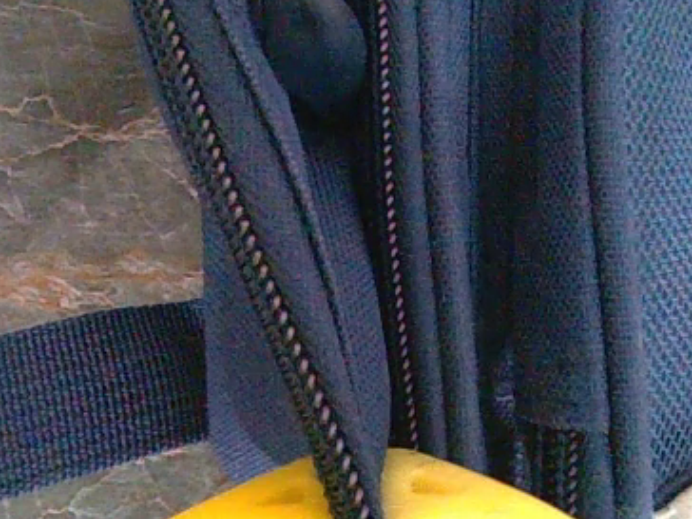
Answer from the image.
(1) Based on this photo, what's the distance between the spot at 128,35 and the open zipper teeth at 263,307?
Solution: Approximately 10.4 cm.
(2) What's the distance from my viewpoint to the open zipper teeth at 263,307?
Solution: Approximately 7.7 cm.
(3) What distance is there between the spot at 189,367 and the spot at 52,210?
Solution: Approximately 4.1 cm.
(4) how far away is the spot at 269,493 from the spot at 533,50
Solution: Approximately 7.4 cm.
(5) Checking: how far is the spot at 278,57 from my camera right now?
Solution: Approximately 9.3 cm.
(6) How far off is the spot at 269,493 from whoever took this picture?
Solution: Approximately 8.1 cm.
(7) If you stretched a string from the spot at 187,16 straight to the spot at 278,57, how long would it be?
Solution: Approximately 1.7 cm.
